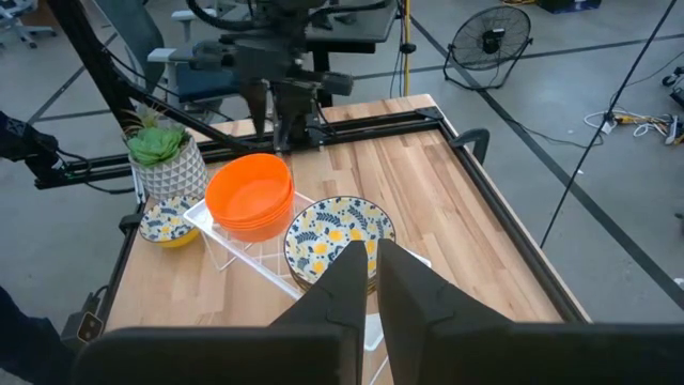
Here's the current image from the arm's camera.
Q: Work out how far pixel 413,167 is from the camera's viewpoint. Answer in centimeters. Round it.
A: 80 cm.
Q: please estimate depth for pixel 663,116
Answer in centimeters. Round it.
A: 233 cm.
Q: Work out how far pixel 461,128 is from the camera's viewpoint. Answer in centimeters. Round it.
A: 240 cm.
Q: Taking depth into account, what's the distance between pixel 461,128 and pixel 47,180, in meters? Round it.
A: 2.25 m.
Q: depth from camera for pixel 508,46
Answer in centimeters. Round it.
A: 264 cm.
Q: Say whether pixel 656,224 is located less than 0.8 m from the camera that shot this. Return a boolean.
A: False
